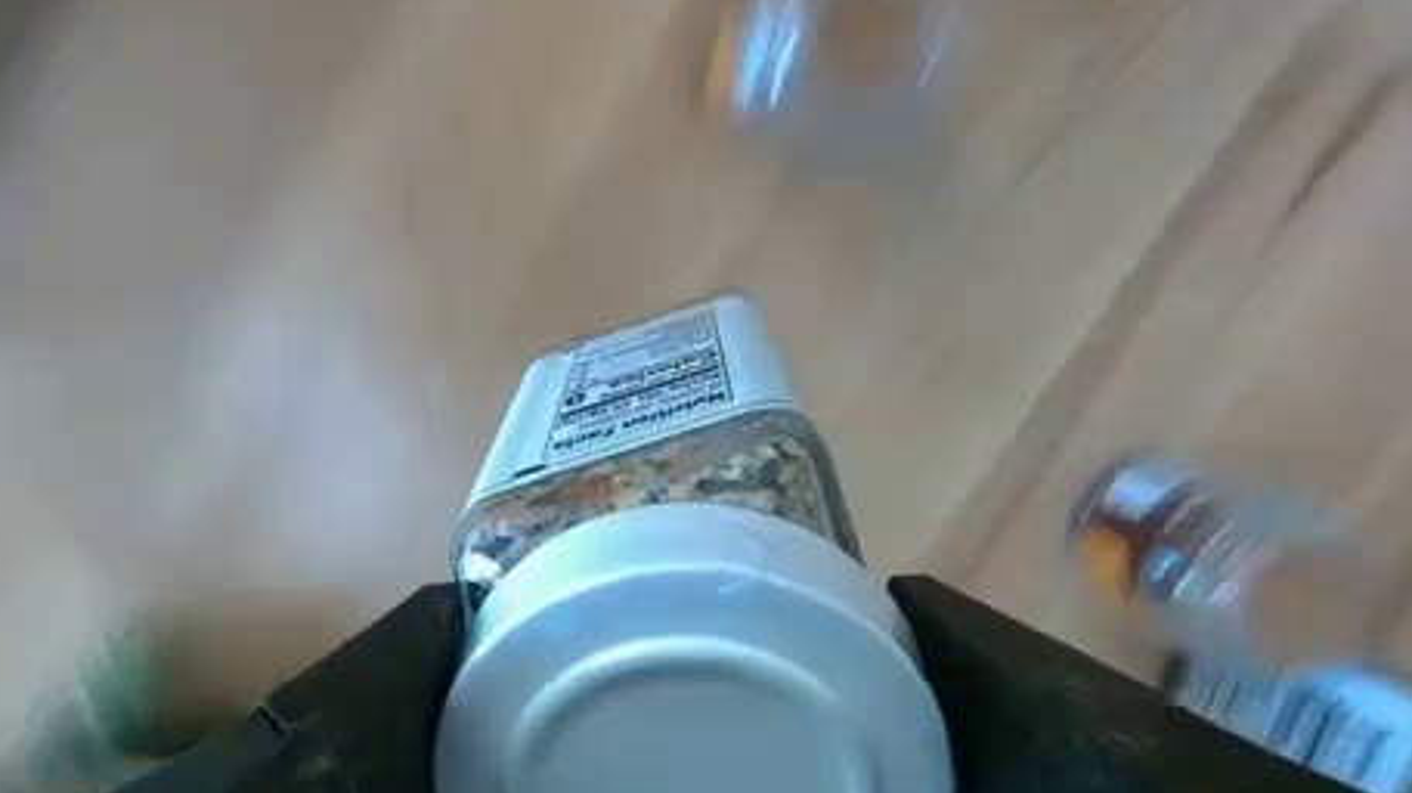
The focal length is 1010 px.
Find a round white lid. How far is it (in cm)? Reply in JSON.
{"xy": [698, 782], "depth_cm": 8.4}
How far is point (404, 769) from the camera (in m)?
0.078
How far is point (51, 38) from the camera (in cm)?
23.4
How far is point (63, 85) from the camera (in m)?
0.236
